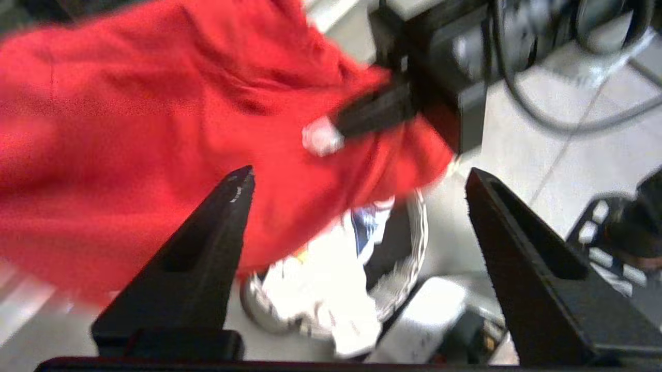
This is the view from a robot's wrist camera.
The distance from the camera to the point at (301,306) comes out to 61 cm.
